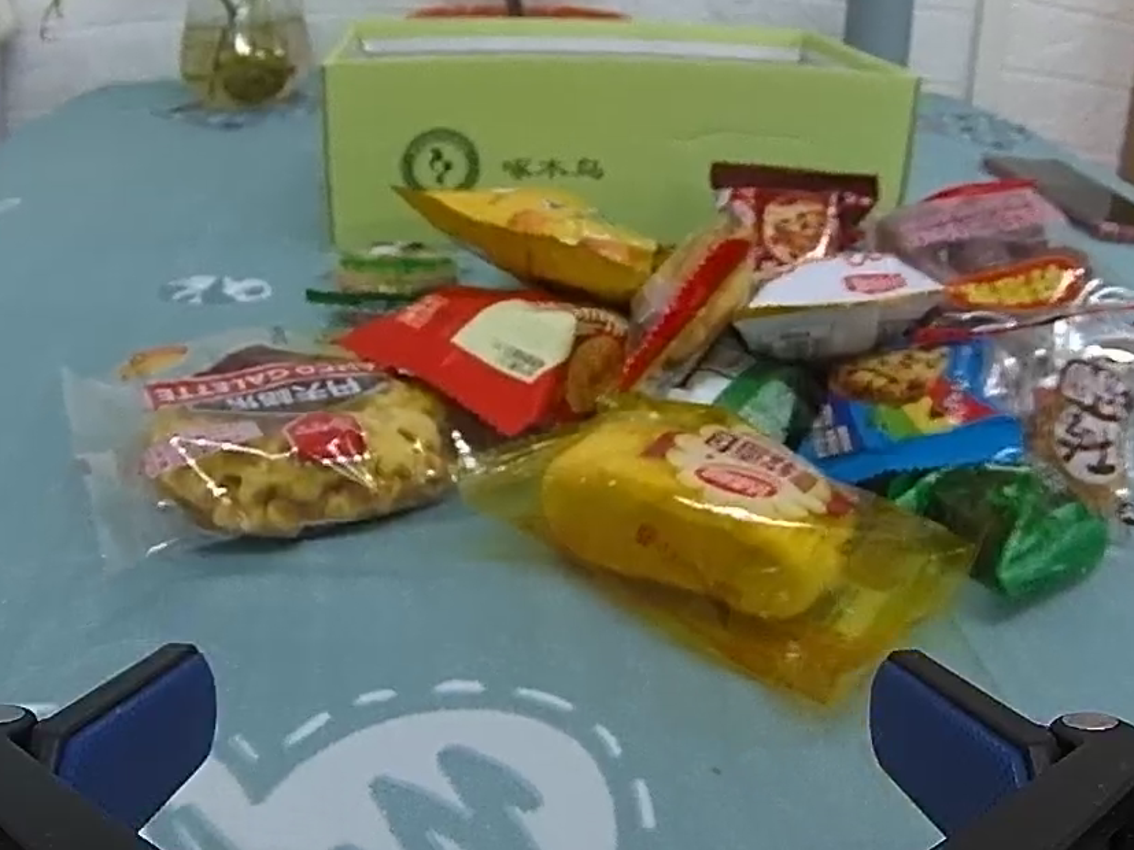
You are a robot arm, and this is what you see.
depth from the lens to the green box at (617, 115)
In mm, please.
453 millimeters
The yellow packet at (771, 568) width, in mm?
54 millimeters
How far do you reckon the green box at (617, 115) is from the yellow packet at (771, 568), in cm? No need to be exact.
28 centimeters
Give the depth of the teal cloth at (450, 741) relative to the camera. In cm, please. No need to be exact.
22 centimeters
